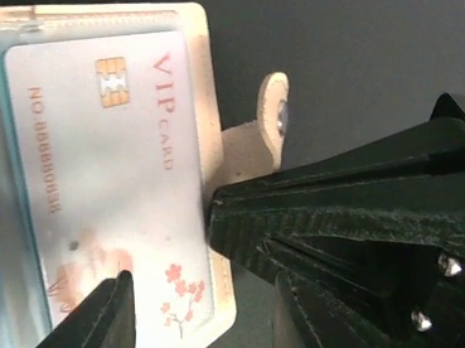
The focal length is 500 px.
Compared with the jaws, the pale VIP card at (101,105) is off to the left.
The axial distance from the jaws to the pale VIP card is 3.7 centimetres.
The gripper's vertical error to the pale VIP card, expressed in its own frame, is 2.6 centimetres up.
